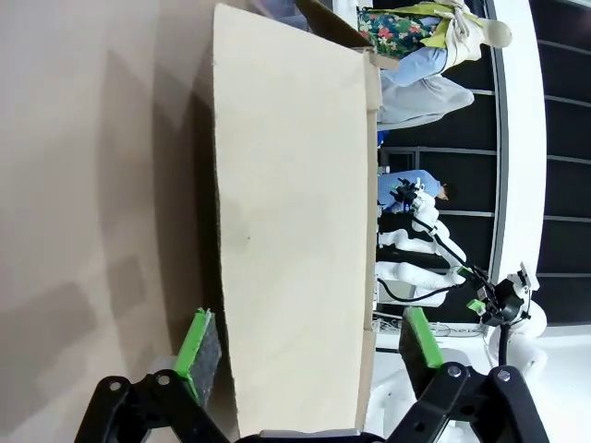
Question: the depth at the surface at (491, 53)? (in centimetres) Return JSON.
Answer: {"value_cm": 378.4}

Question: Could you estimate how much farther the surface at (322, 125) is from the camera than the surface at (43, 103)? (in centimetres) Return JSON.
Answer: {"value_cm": 10.9}

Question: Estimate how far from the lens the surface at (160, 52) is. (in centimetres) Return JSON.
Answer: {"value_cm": 15.9}

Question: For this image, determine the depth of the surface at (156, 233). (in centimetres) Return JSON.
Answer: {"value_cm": 17.2}

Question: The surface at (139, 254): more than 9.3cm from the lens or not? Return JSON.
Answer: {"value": true}

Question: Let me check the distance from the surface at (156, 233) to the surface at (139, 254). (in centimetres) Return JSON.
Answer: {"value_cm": 1.7}

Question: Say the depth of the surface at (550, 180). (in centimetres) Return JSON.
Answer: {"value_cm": 381.6}

